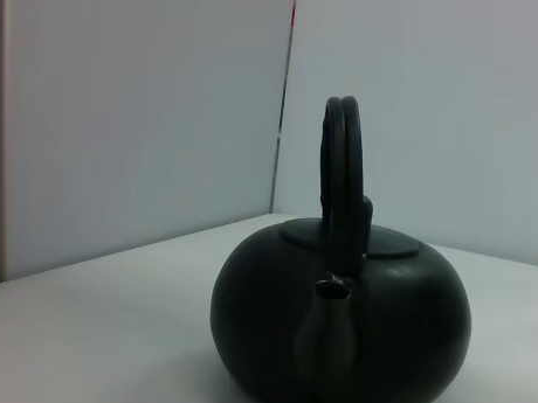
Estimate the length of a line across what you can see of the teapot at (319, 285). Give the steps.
Real span ≈ 11.3 cm
Edges: (216, 346), (406, 236)
Span in the image = √((406 − 216)² + (346 − 236)²) = 220 px
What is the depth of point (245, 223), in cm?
77.7
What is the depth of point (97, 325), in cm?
45.0
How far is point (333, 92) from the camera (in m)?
0.797
